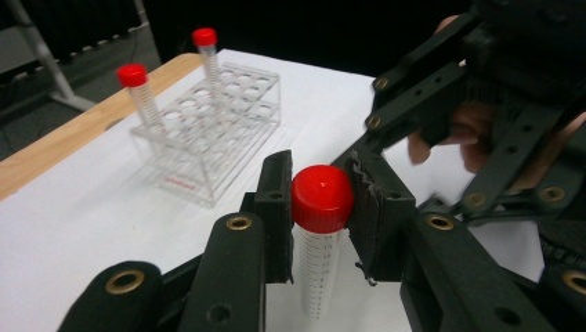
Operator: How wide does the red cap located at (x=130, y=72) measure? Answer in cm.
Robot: Roughly 2.0 centimeters.
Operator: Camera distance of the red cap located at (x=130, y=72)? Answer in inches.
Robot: Roughly 9.4 inches.
